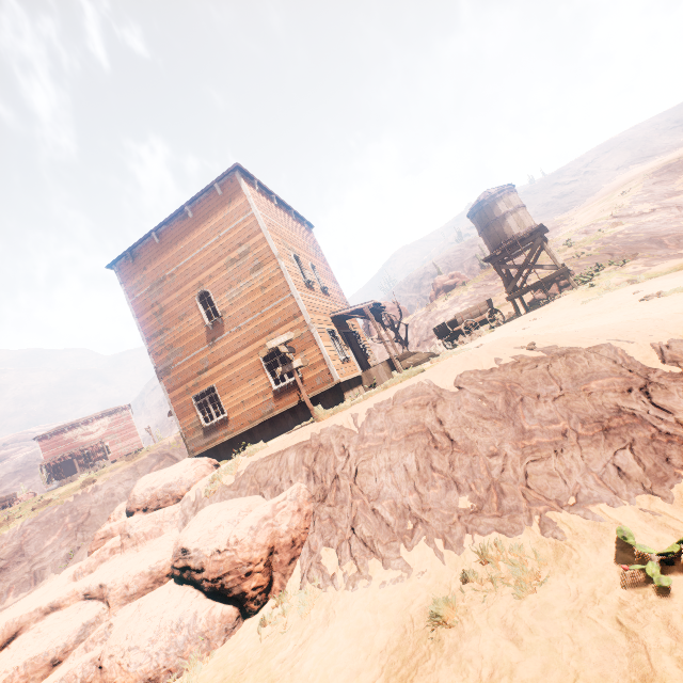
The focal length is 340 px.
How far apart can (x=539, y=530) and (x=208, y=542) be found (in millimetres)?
5956

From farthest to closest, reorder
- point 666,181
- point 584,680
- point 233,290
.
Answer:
point 666,181 → point 233,290 → point 584,680

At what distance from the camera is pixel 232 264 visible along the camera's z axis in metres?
14.9

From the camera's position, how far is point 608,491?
13.9ft

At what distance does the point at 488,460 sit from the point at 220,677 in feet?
16.5

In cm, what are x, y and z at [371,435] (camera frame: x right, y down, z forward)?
(63, 196, 710)

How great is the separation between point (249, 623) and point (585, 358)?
23.8ft

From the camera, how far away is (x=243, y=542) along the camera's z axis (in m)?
6.19

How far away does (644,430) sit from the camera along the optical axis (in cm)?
448

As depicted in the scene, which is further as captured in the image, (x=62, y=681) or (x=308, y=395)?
(x=308, y=395)

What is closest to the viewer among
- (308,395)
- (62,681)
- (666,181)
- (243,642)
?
(243,642)

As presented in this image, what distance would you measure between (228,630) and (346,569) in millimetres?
2289

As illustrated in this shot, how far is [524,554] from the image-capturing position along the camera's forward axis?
415cm

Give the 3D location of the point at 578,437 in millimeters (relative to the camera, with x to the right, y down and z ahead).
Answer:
(3395, 1366, 4883)

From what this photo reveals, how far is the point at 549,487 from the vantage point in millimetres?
4668

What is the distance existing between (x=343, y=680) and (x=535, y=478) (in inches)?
136

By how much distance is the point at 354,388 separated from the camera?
14977mm

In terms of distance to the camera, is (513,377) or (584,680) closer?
(584,680)

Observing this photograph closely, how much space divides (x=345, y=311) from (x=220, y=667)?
43.1ft

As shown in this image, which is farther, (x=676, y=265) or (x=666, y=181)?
(x=666, y=181)

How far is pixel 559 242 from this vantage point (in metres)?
34.9

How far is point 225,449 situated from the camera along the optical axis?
15.1m

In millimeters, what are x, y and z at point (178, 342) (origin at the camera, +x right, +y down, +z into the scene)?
(-7513, 25, 15766)
